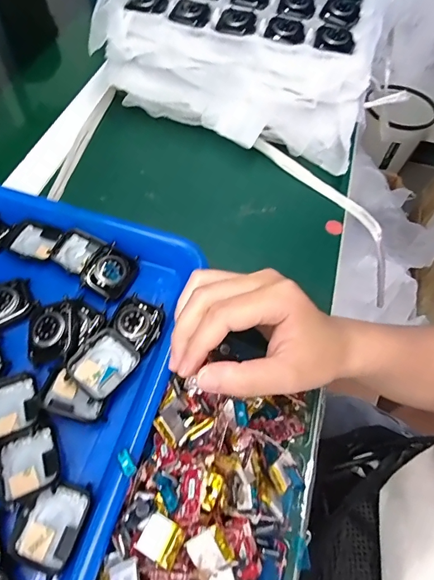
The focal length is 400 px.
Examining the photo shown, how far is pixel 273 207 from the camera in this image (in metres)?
0.400

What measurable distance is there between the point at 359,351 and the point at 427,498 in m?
0.100

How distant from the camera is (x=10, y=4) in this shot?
805 mm

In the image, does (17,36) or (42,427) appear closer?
(42,427)

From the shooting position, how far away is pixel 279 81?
38.5 centimetres

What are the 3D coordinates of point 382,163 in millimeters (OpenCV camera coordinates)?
(485, -375, 1197)

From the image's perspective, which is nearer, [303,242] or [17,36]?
[303,242]

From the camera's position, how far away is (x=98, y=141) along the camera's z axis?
413mm

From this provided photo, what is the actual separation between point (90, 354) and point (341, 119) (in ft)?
1.077

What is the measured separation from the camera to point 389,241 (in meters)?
0.876

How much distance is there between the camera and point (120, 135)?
41.7 cm

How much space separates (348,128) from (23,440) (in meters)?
0.394

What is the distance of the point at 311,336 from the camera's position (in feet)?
0.815

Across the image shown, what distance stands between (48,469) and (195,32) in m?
0.395

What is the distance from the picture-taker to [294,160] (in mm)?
422

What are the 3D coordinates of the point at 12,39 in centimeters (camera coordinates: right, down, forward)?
(-45.5, -55.5, 82.4)

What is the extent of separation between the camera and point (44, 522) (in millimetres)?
231

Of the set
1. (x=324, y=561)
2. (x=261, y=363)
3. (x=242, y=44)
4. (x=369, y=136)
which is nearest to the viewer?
(x=261, y=363)

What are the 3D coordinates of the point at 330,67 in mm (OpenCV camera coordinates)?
(107, -211, 375)

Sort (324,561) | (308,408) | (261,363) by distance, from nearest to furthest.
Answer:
(261,363), (308,408), (324,561)

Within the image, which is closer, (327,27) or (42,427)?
(42,427)

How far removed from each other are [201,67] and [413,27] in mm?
871

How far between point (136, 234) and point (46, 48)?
3.108ft
